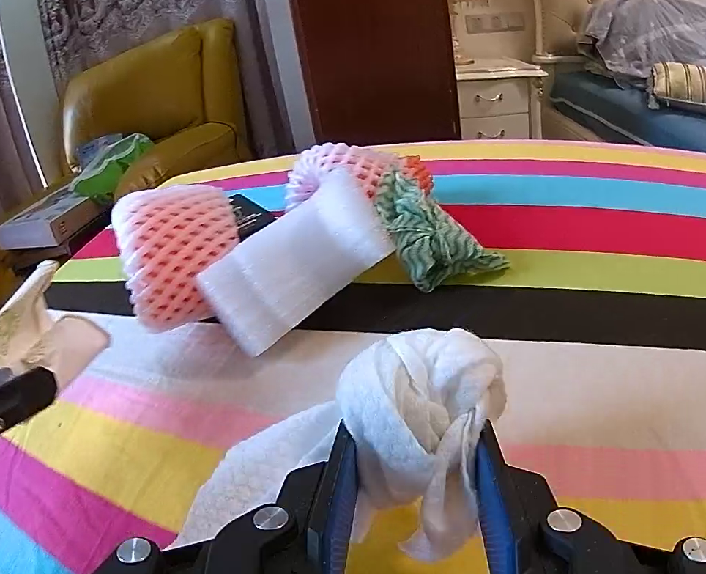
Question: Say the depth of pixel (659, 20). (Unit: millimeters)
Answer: 1094

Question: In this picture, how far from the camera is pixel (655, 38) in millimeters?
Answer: 1119

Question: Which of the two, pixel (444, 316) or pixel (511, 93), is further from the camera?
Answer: pixel (511, 93)

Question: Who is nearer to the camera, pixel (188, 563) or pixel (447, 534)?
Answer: pixel (188, 563)

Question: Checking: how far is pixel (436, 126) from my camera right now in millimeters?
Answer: 779

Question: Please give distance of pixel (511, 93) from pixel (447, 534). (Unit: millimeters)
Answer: 1682

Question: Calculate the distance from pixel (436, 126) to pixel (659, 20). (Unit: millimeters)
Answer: 1136

